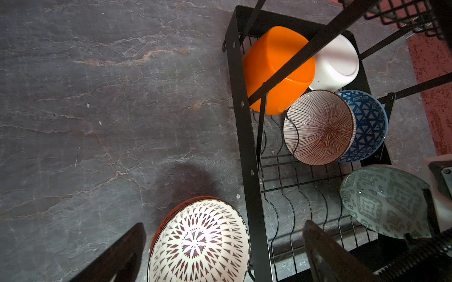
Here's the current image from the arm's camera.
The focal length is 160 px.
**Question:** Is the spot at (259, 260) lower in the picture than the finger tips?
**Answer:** yes

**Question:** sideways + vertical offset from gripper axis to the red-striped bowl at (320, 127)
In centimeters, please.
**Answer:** right: 17.4 centimeters, then down: 2.2 centimeters

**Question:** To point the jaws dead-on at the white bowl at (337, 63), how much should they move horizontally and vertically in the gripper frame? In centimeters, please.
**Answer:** right: 20.8 centimeters, then up: 7.4 centimeters

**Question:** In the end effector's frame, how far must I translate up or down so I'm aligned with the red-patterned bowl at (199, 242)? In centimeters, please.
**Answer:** down: 12.4 centimeters

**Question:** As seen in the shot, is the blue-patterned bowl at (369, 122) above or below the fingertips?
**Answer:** above

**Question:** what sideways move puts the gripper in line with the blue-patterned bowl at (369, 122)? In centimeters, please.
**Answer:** right: 23.2 centimeters

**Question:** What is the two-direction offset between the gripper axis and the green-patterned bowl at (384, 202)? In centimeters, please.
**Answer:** right: 26.7 centimeters, then down: 11.9 centimeters

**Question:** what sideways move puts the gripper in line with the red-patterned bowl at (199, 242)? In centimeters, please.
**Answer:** left: 3.3 centimeters

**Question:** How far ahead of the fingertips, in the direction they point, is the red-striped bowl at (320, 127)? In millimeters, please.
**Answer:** ~204 millimeters

